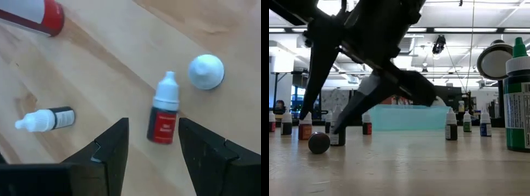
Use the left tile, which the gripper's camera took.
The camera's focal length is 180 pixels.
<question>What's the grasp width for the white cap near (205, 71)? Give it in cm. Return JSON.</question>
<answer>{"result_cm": 2.1}</answer>
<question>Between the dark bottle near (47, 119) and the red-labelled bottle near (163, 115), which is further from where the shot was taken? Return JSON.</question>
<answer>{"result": "dark bottle"}</answer>
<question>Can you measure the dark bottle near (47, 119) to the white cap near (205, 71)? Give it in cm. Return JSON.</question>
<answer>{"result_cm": 12.5}</answer>
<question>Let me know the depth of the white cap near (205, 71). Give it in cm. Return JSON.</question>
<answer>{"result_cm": 9.9}</answer>
